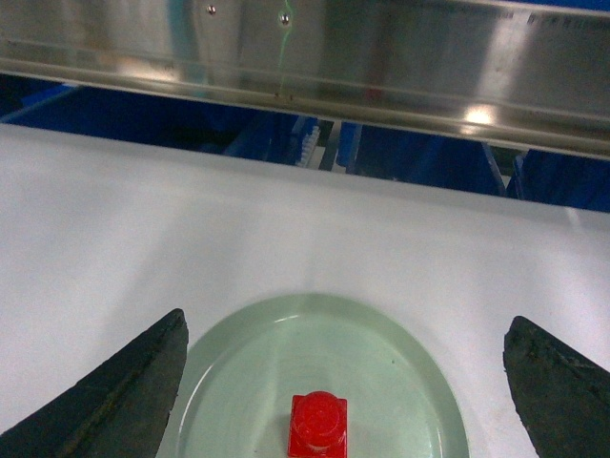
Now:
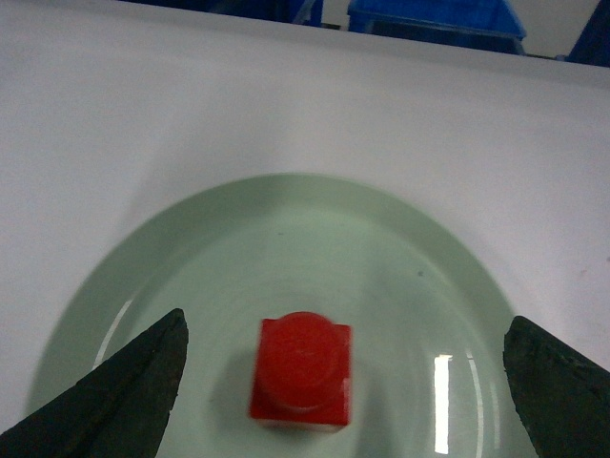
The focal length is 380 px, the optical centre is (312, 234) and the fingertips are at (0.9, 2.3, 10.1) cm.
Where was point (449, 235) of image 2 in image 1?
[411, 335]
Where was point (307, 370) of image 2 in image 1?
[322, 425]
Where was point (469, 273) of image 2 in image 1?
[425, 362]
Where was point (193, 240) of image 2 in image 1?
[241, 337]
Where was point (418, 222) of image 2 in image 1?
[391, 326]
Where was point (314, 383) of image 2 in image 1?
[326, 432]
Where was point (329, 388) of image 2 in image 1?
[335, 436]
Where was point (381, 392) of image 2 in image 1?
[366, 442]
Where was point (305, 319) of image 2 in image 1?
[321, 396]
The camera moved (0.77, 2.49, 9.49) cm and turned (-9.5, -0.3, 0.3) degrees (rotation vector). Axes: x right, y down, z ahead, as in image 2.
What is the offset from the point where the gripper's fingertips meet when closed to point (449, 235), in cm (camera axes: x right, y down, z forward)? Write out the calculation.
Same point in image 1: (411, 335)
Lens distortion: small
Corrected for the turn = (411, 335) rotated by (9.5, 0.3, -0.3) degrees = (411, 269)
Shift in x = 411 - 449 = -38 px
Pixels from centre = 411 - 312 = 99 px
Depth = (focal length * move right - pixels from centre * move ahead) / shift = (380 * 0.77 - 99 * 9.49) / (-38) = (292.6 - 939.51) / (-38) = -646.91 / (-38) = 17.0 cm
Right of the camera = (x - centre x) * depth / focal length = (449 - 312) * 17.0 / 380 = 6.1 cm
Down from the camera = (y - centre y) * depth / focal length = (235 - 234) * 17.0 / 380 = 0.0 cm
Offset = (right, down, depth) - fingertips = (6.1, 0.0, 17.0) - (0.9, 2.3, 10.1) = (5.2, -2.3, 6.9) cm
Would the fingertips close on that exact spot? no
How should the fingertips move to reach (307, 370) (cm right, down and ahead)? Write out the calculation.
Same point in image 1: (322, 425)
Lens distortion: small, but there's too little parallax to triangulate reliably
Depth ~ 9.8 cm
Right of the camera = (x - centre x) * depth / focal length = (307 - 312) * 9.8 / 380 = -0.1 cm
Down from the camera = (y - centre y) * depth / focal length = (370 - 234) * 9.8 / 380 = 3.5 cm
Offset = (right, down, depth) - fingertips = (-0.1, 3.5, 9.8) - (0.9, 2.3, 10.1) = (-1.0, 1.2, -0.3) cm
Would the fingertips close on that exact spot? yes
